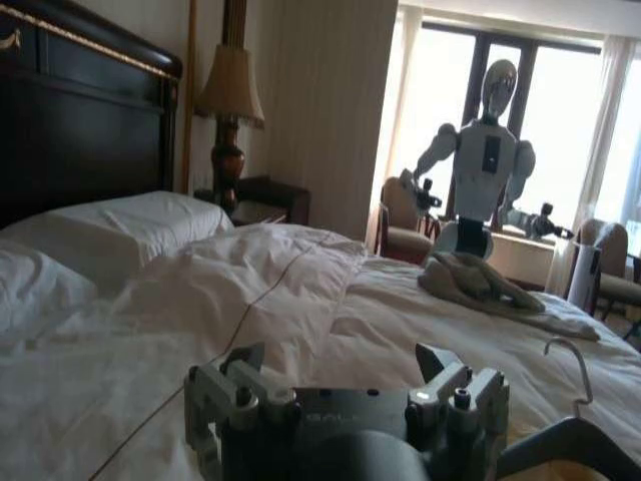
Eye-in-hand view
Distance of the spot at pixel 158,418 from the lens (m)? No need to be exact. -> around 0.44 meters
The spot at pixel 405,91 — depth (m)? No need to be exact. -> around 4.13 meters
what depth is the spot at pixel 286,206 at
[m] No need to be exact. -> around 2.58 meters
